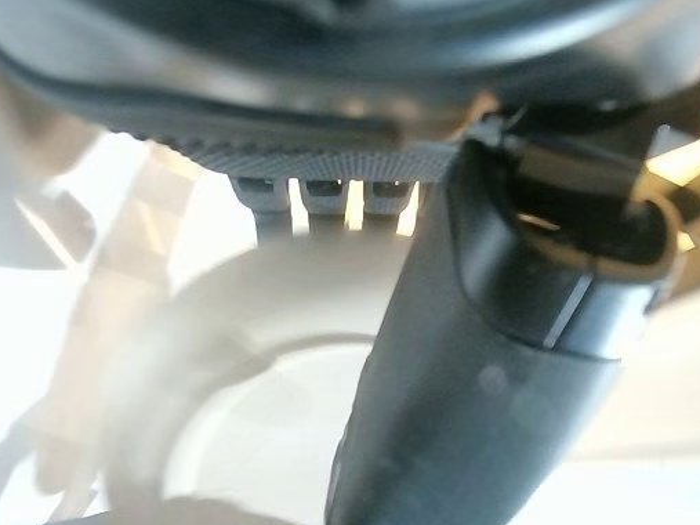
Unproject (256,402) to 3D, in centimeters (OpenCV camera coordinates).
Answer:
(-3.0, 4.5, 13.4)

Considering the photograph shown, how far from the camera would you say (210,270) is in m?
0.125

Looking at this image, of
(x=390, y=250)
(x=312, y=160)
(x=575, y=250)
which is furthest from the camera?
(x=390, y=250)

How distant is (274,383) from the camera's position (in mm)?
132

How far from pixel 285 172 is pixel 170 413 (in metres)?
0.091

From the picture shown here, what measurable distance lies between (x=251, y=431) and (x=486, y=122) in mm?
120

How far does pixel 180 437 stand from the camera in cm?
13.4

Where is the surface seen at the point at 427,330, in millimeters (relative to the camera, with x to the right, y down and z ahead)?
(11, 10, 59)

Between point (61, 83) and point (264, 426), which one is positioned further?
point (264, 426)

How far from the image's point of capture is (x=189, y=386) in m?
0.131

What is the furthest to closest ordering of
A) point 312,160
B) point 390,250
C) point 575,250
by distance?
point 390,250 > point 312,160 > point 575,250

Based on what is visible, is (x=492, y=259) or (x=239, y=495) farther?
(x=239, y=495)

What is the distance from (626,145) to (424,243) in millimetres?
28

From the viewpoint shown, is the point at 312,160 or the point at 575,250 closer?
the point at 575,250

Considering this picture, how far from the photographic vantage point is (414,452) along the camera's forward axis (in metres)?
0.065

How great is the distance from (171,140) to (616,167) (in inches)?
2.53

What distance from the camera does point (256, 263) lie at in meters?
0.125

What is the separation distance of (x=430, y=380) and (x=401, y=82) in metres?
0.040

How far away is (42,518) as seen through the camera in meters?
0.192

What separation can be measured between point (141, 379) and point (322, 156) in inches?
3.88

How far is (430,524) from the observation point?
70mm

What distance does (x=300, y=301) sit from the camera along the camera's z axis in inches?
4.89

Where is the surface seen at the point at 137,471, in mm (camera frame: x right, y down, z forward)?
(-69, 68, 137)
